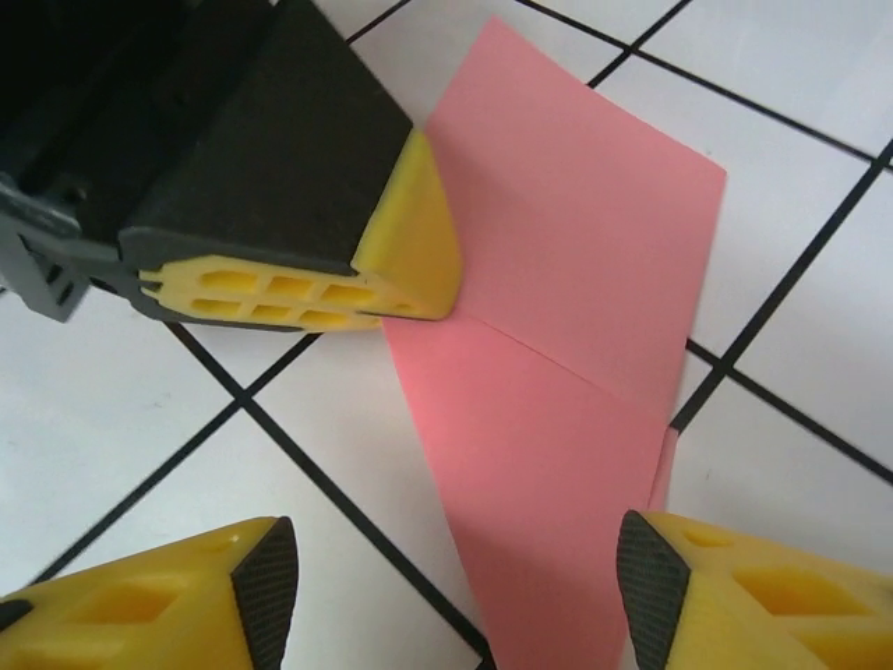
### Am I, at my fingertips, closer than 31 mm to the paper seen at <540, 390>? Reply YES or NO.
NO

